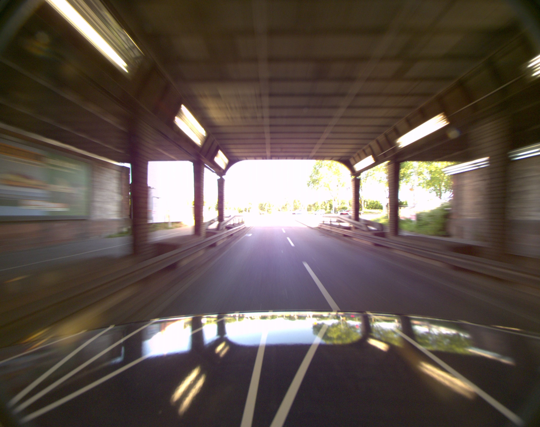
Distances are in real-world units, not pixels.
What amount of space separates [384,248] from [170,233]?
13.0 metres

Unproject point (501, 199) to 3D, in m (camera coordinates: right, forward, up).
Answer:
(4.68, 3.84, 0.32)

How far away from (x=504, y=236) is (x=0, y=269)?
1220 centimetres

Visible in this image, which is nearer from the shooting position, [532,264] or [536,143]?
[532,264]

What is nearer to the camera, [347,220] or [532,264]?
[532,264]

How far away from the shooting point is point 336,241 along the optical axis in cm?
1137

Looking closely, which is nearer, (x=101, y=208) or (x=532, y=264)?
(x=532, y=264)

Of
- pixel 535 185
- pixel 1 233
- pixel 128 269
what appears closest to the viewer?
pixel 128 269

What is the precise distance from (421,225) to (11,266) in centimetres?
2088

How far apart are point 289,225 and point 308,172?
57.2 meters

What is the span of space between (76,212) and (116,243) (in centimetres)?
207

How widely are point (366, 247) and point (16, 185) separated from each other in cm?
1360

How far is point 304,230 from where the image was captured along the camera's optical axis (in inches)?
709

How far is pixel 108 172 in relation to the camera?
10542 mm

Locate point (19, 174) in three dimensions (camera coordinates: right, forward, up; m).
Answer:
(-8.87, 6.70, 1.46)

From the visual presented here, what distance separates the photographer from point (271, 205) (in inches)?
3070

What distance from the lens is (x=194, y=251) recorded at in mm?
5961

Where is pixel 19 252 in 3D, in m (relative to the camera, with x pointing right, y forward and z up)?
(-8.89, 6.70, -1.31)

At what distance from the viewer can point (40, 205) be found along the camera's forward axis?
7.27 meters

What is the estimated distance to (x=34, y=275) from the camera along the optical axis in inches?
187

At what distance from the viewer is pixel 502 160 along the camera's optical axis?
3.84 meters

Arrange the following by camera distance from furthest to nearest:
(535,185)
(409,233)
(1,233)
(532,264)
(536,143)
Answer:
(409,233)
(535,185)
(536,143)
(532,264)
(1,233)

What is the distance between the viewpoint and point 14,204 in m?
6.53
